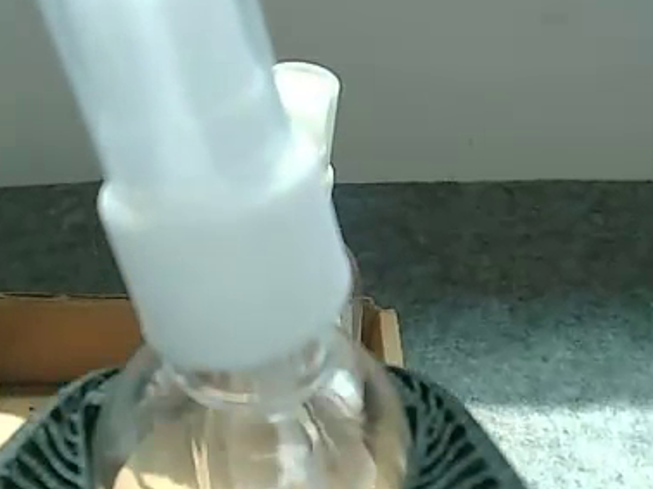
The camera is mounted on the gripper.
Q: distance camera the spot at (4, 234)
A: 361mm
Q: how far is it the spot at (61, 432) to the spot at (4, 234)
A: 285mm
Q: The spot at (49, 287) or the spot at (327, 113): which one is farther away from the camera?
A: the spot at (49, 287)
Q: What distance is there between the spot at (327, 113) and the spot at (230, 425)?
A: 91mm
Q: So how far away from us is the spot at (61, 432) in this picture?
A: 102mm
